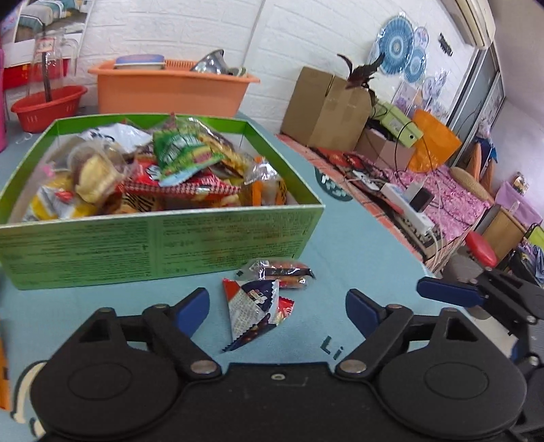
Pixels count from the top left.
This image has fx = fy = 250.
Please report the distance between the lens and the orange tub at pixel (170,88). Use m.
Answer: 0.317 m
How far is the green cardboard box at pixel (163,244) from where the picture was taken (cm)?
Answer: 15.7 cm
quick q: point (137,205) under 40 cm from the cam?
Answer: yes
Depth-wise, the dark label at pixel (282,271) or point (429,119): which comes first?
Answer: the dark label at pixel (282,271)
